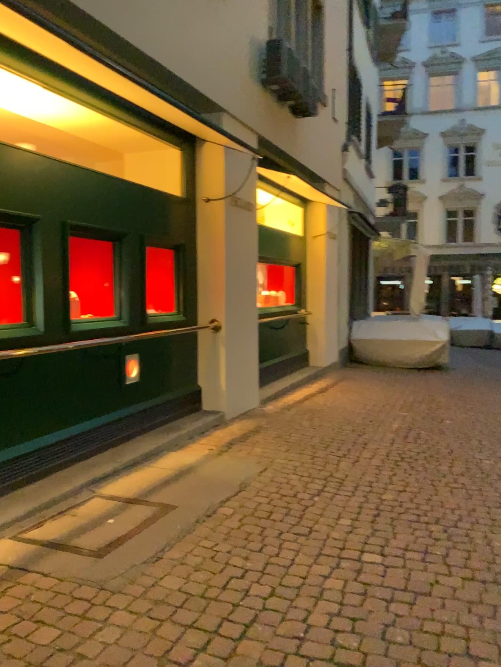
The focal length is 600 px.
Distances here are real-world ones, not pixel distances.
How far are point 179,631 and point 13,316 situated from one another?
2491mm

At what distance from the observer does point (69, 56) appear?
124 inches

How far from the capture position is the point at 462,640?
7.73 feet

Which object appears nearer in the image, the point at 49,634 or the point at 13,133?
the point at 49,634

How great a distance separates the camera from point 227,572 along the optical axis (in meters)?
2.85

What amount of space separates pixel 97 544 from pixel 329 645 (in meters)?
1.31

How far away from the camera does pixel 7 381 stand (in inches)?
146

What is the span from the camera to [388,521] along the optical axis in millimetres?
3523

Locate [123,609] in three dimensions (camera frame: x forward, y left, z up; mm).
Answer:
(2481, 525, -1139)

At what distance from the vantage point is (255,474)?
433cm

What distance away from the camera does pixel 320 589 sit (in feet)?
8.93

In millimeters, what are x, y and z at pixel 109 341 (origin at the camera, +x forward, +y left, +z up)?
(4804, 1137, -65)

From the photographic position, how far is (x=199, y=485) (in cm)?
402

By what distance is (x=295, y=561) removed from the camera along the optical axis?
2.99 m

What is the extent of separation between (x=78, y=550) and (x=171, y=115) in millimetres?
2981

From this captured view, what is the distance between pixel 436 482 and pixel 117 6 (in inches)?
160

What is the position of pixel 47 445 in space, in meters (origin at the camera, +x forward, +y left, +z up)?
(4.07, 1.39, -0.77)

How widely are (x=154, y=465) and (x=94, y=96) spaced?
2.72 meters

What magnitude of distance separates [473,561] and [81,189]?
3.48 metres
